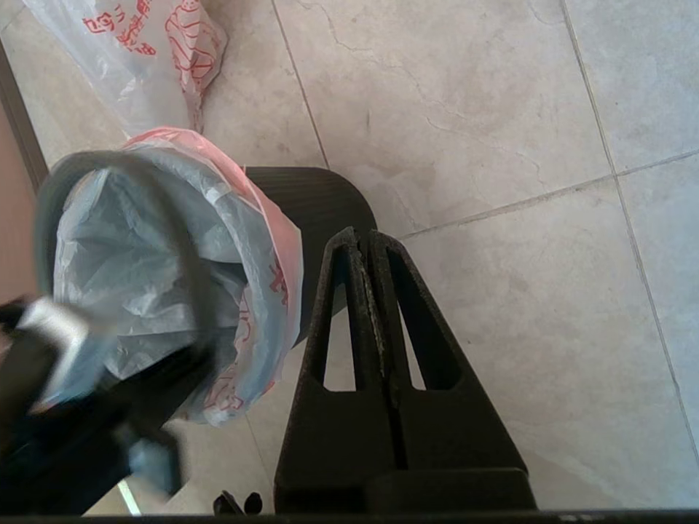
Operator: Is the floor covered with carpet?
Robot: No, the floor is tiled.
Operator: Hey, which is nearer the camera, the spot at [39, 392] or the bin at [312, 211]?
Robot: The spot at [39, 392].
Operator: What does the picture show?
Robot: A black gripper is held over a tiled floor beside a dark bin lined with a plastic bag, with another plastic bag with red print lying nearby.
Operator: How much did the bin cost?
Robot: Can't tell from the photo.
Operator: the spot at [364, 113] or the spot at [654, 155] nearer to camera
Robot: The spot at [654, 155].
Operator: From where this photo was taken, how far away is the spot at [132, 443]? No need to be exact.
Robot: 27 cm.
